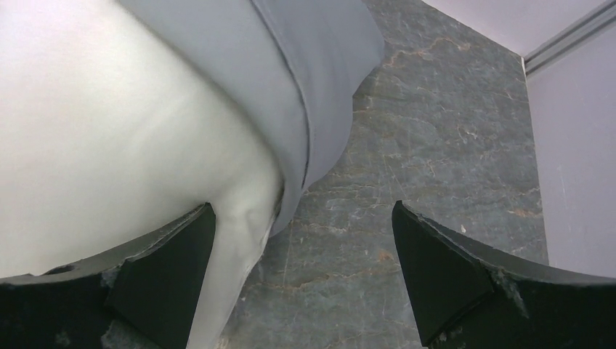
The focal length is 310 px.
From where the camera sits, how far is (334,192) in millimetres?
342

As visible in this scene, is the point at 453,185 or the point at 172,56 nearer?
the point at 172,56

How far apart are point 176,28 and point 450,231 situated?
0.133 meters

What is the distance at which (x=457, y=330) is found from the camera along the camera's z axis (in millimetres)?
87

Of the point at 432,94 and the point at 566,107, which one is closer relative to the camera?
the point at 432,94

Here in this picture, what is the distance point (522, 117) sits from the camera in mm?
515

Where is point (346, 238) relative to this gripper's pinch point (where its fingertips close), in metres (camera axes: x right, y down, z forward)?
(0.044, 0.049, 0.179)

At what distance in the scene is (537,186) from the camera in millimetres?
471

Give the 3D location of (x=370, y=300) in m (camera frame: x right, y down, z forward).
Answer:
(0.064, 0.125, 0.314)

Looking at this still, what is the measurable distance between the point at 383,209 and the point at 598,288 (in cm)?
31.6

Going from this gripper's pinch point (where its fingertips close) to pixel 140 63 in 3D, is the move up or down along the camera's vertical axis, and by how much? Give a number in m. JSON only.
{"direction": "up", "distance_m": 0.064}

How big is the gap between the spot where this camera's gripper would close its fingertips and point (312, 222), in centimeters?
17.4

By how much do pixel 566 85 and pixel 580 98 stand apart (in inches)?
1.59

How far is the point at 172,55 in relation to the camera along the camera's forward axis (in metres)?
0.137

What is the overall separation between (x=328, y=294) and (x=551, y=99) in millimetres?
530

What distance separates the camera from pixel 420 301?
0.376 ft

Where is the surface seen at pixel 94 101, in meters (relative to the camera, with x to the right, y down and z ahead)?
(-0.086, -0.030, 0.127)

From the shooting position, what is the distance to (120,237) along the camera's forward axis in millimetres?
128

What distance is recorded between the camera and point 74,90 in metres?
0.124

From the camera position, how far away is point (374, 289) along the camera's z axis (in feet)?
1.050

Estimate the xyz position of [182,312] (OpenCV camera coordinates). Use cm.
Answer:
(-4.4, 4.8, 11.0)

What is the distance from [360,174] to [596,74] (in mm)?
438

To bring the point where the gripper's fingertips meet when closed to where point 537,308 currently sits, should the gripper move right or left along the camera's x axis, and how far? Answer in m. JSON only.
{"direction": "right", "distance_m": 0.043}

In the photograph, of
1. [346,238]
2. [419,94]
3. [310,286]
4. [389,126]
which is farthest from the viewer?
[419,94]

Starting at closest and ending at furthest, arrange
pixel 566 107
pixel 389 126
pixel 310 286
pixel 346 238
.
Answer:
pixel 310 286, pixel 346 238, pixel 389 126, pixel 566 107

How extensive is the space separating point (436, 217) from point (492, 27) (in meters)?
0.408
